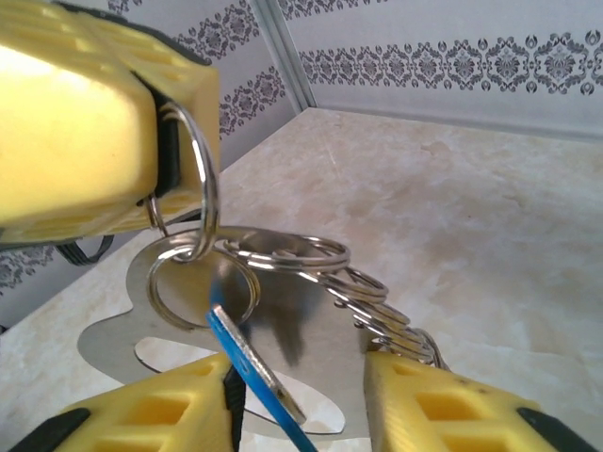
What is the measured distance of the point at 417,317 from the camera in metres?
0.336

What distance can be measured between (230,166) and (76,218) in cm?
69.3

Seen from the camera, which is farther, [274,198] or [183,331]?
[274,198]

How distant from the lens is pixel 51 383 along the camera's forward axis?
461mm

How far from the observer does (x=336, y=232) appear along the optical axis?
466 millimetres

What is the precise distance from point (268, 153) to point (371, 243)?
0.356 m

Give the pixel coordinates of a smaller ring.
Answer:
[160, 287]

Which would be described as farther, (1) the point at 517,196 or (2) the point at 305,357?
(1) the point at 517,196

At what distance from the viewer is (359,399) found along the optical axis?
116mm

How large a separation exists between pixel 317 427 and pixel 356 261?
0.589 feet

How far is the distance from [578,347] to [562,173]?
20.8 centimetres

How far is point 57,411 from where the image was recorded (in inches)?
16.66

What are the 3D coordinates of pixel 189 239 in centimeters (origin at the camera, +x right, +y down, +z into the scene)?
(-2.6, 0.2, 8.7)

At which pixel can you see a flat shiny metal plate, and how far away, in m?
(316, 339), 0.097 m

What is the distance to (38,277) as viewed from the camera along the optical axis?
0.643 metres

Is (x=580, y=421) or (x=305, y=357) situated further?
(x=580, y=421)

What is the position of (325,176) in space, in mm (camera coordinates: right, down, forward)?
(37, -82, 571)

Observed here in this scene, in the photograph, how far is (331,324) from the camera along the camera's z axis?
93mm

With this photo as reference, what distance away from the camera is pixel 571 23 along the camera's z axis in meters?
0.386
